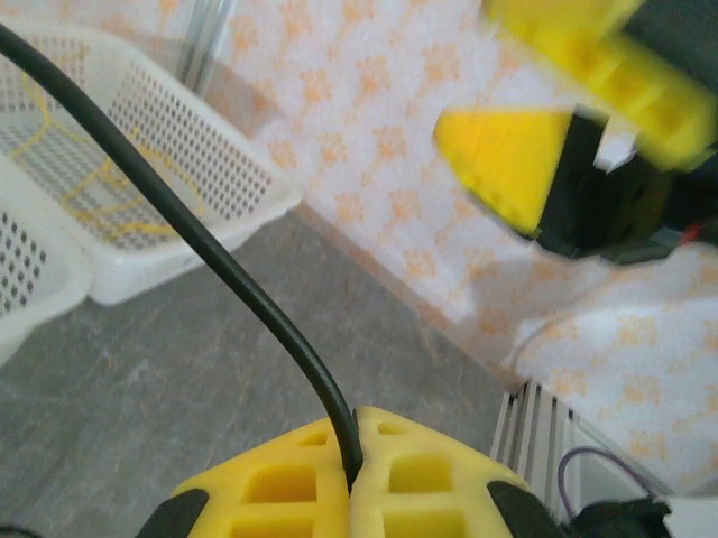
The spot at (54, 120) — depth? 20.9 inches
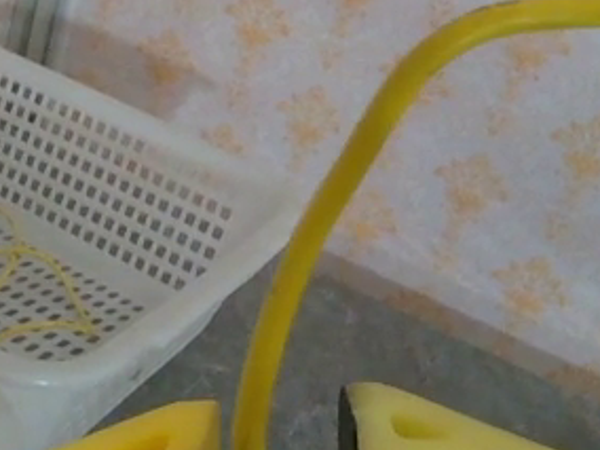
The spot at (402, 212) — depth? 27.3 inches
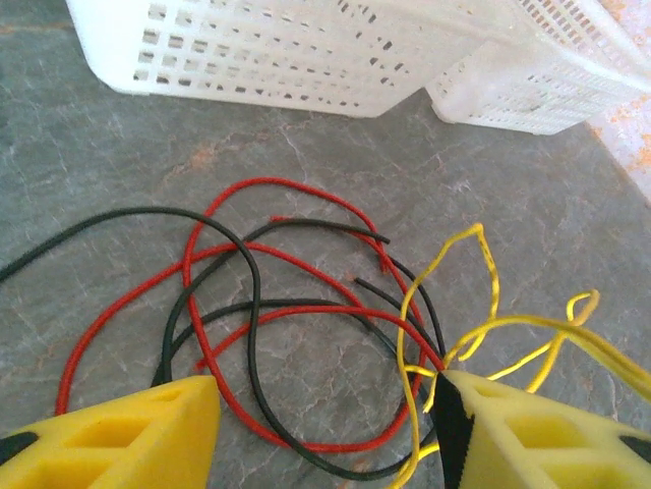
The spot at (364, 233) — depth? 9.1 inches
